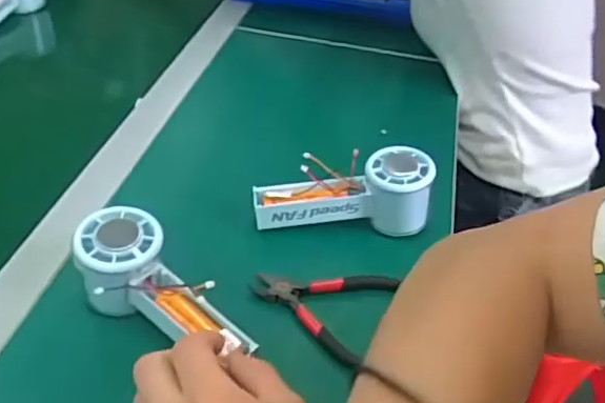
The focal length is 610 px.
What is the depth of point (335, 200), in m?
0.500
